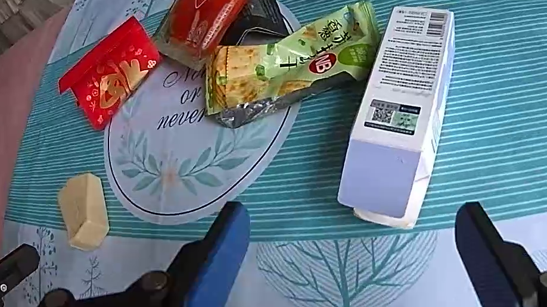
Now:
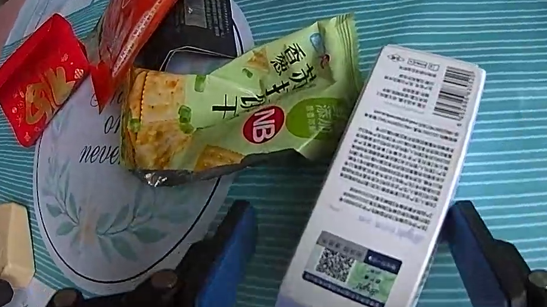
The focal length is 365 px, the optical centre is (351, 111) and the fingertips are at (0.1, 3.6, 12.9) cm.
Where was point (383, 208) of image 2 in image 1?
[405, 83]
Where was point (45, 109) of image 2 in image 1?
[119, 95]
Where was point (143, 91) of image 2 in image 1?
[226, 58]
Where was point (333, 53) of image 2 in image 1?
[361, 21]
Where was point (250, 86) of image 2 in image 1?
[304, 51]
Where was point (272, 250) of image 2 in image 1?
[333, 148]
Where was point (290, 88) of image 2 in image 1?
[334, 46]
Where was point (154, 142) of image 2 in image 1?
[239, 89]
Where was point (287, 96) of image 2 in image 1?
[334, 48]
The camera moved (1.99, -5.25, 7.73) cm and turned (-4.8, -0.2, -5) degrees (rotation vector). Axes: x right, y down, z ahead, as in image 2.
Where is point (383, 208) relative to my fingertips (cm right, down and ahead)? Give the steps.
Same point in image 1: (405, 83)
Lens distortion: small
Without the rotation = (405, 83) rotated by (4.8, 0.2, 5) degrees = (410, 57)
Parallax in y = 57 - 208 = -151 px
Pixels from centre = 57 - 111 = -54 px
Depth = (focal length * move down - pixels from centre * move ahead) / parallax = (365 * (-5.25) - (-54) * 7.73) / (-151) = (-1916.25 - (-417.42)) / (-151) = -1498.83 / (-151) = 9.9 cm
Right of the camera = (x - centre x) * depth / focal length = (383 - 351) * 9.9 / 365 = 0.9 cm
Down from the camera = (y - centre y) * depth / focal length = (208 - 111) * 9.9 / 365 = 2.6 cm
Offset = (right, down, depth) - fingertips = (0.9, 2.6, 9.9) - (0.1, 3.6, 12.9) = (0.8, -1.0, -3.0) cm
Would closing now pinch that exact spot? maybe
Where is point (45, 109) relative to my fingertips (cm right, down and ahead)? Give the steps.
Same point in image 1: (119, 95)
Lens distortion: too large to triangulate
Depth by eye ≈ 19.1 cm
Right of the camera ≈ -21.7 cm
Down from the camera ≈ -0.1 cm
Offset = (right, down, depth) - fingertips = (-21.7, -0.1, 19.1) - (0.1, 3.6, 12.9) = (-21.8, -3.7, 6.2) cm
Would closing now pinch that exact spot? no
